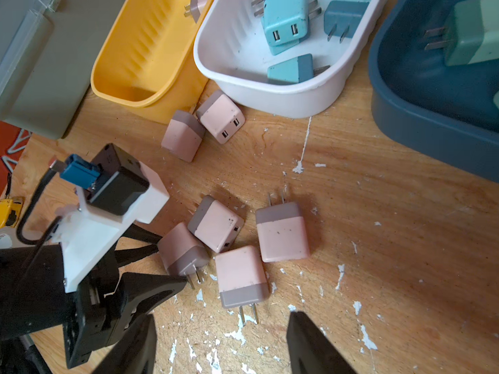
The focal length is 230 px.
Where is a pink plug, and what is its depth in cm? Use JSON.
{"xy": [220, 115], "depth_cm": 26.0}
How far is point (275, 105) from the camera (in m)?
0.223
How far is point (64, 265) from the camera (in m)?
0.156
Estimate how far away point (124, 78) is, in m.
0.360
